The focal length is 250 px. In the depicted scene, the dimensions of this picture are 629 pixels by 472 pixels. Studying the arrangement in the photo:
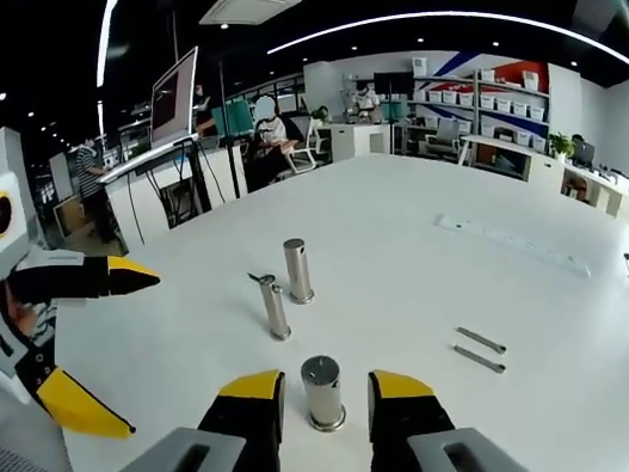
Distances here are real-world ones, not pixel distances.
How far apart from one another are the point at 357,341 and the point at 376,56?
20.026ft

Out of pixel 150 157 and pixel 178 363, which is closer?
pixel 178 363

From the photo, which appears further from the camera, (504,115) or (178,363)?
(504,115)

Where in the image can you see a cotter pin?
(259, 279)

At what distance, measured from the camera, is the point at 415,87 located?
4.324 meters

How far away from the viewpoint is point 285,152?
2.290 metres

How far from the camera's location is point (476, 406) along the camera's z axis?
12.2 cm

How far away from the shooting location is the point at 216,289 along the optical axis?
280 mm

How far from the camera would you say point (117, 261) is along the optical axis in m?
0.154

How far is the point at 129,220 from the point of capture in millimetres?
1548

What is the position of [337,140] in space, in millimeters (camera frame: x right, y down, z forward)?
(312, -1329, 3324)

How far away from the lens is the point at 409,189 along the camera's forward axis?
0.550 m

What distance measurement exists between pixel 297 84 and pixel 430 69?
10.091 feet

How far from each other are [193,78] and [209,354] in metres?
0.596

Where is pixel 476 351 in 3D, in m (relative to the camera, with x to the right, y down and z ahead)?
(0.140, 0.095, 0.166)

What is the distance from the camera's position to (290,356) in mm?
189

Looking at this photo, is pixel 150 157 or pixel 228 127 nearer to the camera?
pixel 150 157

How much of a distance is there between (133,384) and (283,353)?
0.495 ft
